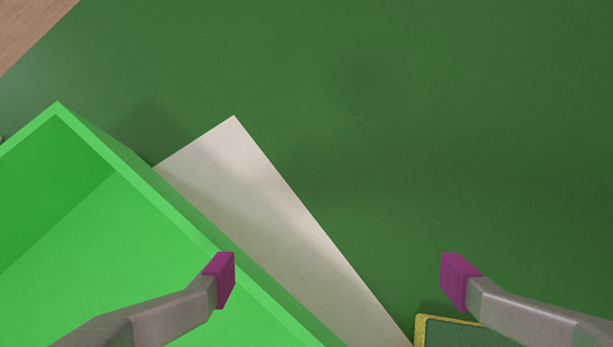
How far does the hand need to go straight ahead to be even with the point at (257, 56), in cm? Approx. 18.0 cm.
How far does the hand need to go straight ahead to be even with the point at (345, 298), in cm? Approx. 10.2 cm.
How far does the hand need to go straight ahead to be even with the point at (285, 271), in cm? Approx. 10.6 cm.
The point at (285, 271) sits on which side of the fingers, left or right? Left.
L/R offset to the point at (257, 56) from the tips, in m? My estimate is 0.064 m to the left.
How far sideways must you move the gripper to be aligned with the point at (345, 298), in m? Looks like 0.016 m to the right.
